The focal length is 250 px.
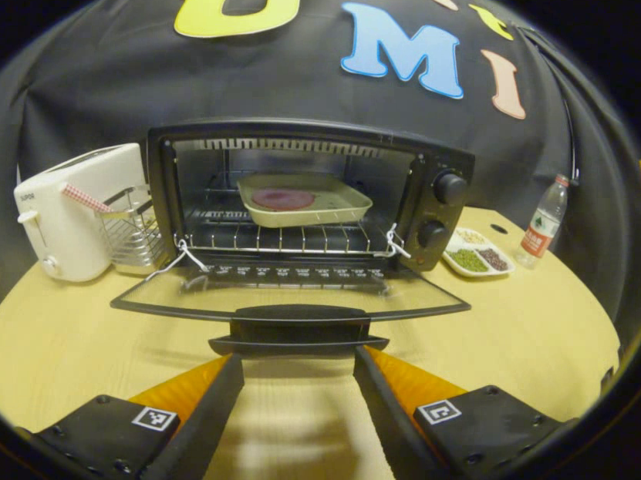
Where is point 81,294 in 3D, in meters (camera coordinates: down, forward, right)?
(0.086, 0.214, -0.331)

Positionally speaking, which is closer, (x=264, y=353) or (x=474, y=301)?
(x=264, y=353)

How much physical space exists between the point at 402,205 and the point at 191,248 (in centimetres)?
26.7

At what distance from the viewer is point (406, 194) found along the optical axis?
0.871 feet

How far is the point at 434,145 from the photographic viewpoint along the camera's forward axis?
223 mm

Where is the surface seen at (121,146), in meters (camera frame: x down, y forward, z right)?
(-0.186, 0.286, -0.327)

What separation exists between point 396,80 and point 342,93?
16.1 cm

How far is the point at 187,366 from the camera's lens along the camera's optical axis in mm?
177

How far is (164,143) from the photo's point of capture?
7.48 inches

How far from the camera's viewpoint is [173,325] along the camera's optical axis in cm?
21.7

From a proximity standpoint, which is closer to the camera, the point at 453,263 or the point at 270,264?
the point at 270,264

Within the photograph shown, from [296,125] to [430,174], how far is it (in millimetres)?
151

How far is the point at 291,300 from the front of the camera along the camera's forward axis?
0.28 metres

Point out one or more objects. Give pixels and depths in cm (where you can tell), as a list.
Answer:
- wire rack (133, 233)
- water bottle (542, 222)
- black electric oven (440, 195): 25.2 cm
- round reddish patty (283, 198)
- white toaster (73, 210)

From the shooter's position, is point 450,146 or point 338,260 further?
point 338,260

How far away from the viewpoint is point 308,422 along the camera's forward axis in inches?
5.77

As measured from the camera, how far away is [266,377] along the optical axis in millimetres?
184

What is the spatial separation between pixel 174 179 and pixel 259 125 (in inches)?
4.64
